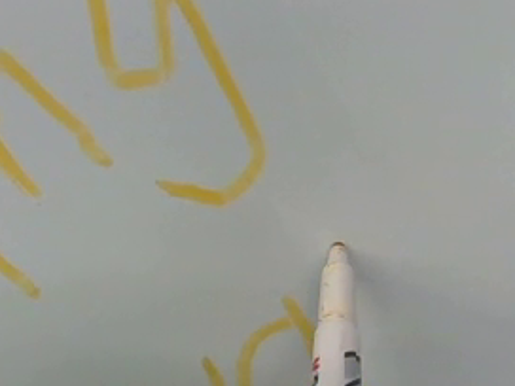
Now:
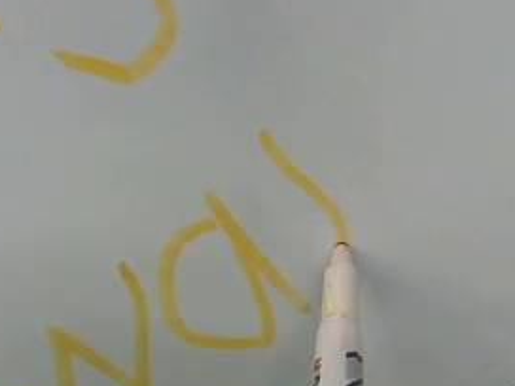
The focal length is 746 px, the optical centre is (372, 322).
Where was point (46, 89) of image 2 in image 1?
[149, 212]
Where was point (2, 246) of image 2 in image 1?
[102, 345]
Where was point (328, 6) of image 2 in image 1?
[397, 135]
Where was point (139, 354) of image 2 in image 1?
out of view
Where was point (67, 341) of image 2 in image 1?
out of view
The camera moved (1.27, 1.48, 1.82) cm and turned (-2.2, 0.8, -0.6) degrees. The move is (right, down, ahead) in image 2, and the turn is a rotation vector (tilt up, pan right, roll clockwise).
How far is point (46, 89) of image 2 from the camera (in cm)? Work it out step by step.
Same point in image 1: (149, 212)
Lens distortion: small
Without the rotation = (149, 212) rotated by (2.2, -0.8, 0.6) degrees = (137, 180)
Disparity in x = 137 - 46 = 91 px
Pixels from centre = 137 - 372 = -235 px
Depth = (focal length · move right - pixels from centre · move ahead) / disparity = (746 · 1.27 - (-235) · 1.82) / 91 = (947.42 - (-427.7)) / 91 = 1375.12 / 91 = 15.1 cm
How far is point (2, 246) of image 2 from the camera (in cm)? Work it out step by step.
Same point in image 1: (102, 345)
Lens distortion: small
Without the rotation = (102, 345) rotated by (2.2, -0.8, 0.6) degrees = (90, 313)
Disparity in x = 90 - 2 = 88 px
Pixels from centre = 90 - 372 = -282 px
Depth = (focal length · move right - pixels from centre · move ahead) / disparity = (746 · 1.27 - (-282) · 1.82) / 88 = (947.42 - (-513.24)) / 88 = 1460.66 / 88 = 16.6 cm
